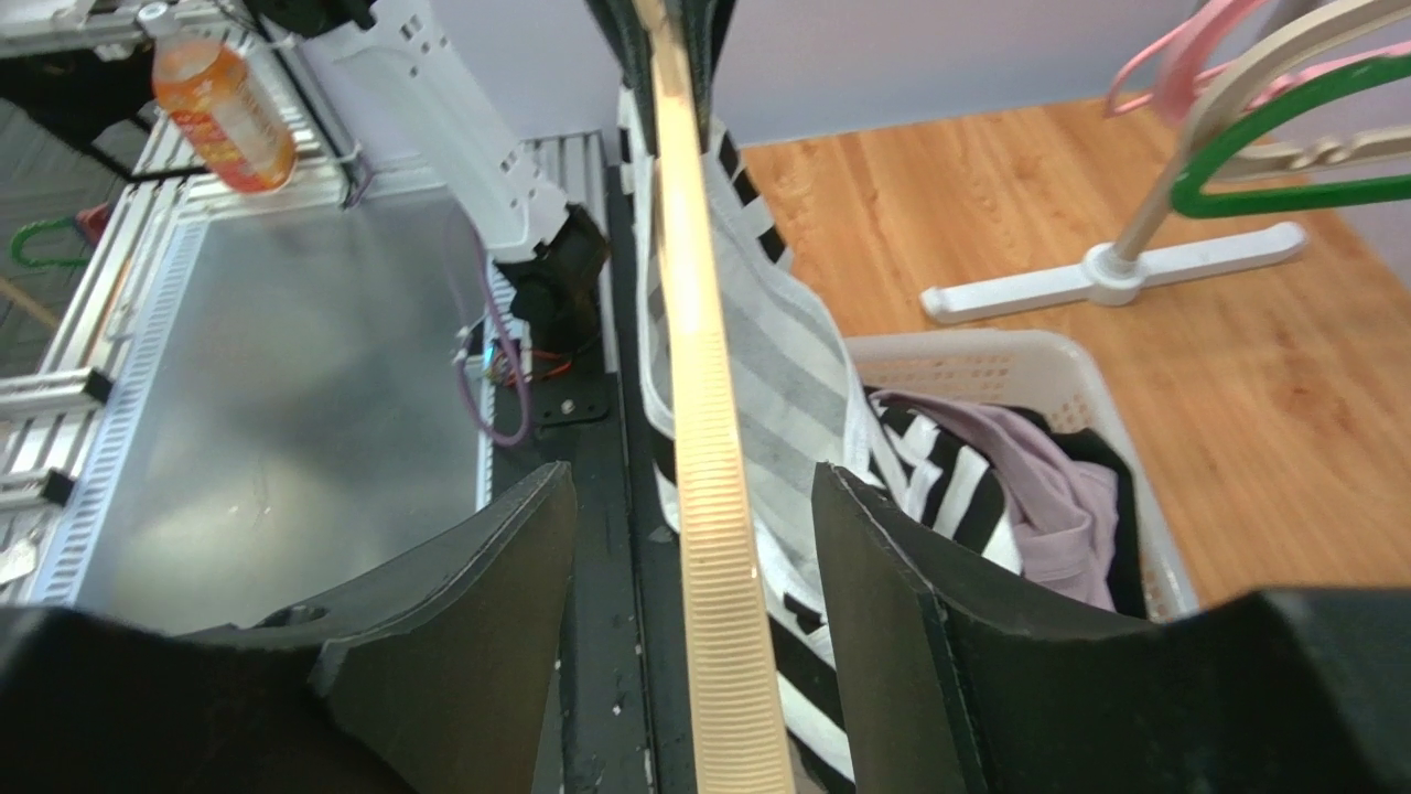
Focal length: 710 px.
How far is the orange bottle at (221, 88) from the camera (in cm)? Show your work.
True size ≈ 9.6 cm
Edges: (177, 124), (248, 68)
Size in pixels = √((248 - 177)² + (124 - 68)²) = 90 px
Depth = focal length · true size / size in pixels = 710 · 9.6 / 90 = 75.7 cm
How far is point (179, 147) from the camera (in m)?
0.91
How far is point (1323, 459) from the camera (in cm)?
57.5
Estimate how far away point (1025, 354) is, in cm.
53.7
